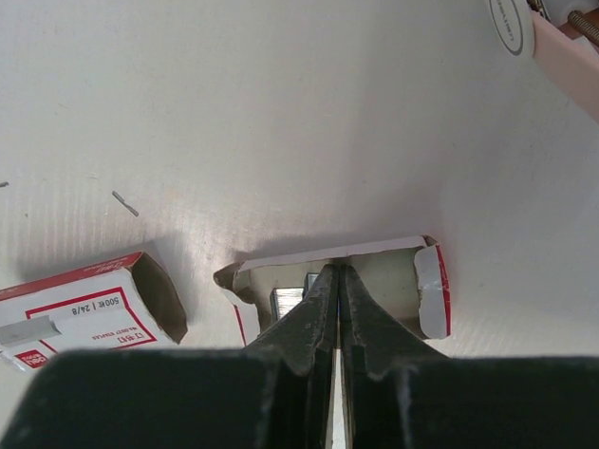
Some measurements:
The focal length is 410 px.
Estimate the distance between the camera and the point at x=316, y=190. (Unit: cm) Format: JSON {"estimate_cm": 14.2}
What's the range from the camera to the point at x=470, y=308, in cm? Format: JSON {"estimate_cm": 14.4}
Find the difference in distance from the camera, the point at x=117, y=285 versus the point at x=445, y=88. (Unit: cm) Format: JSON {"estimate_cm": 2.4}
what is distance of the point at x=497, y=127 to the camera
(Unit: cm) Format: JSON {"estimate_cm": 12.4}
What distance separates the point at x=539, y=89 from the camera, in cm? Format: JSON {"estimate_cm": 11.8}
How long would a straight line from the point at x=497, y=127 to the point at x=445, y=88 be, in cm? Format: JSON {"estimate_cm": 2.1}
Does the point at x=501, y=228 lie beyond 7 cm of the camera? Format: JSON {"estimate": true}
